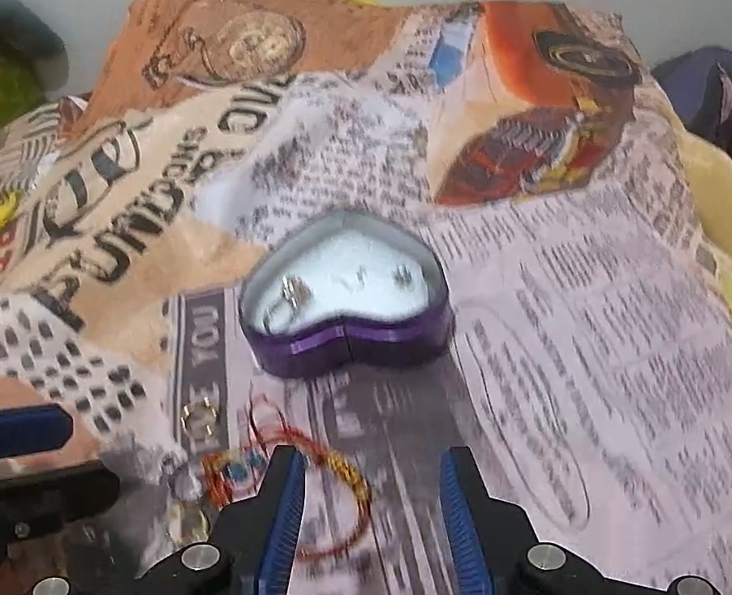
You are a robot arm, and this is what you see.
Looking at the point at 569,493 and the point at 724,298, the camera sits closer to the point at 569,493.
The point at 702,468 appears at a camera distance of 0.176 meters.
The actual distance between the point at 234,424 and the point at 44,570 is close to 0.112 meters.
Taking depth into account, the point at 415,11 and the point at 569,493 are 0.815 meters apart.
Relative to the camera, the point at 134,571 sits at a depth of 0.165 meters.
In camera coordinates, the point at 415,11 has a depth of 0.758 meters.
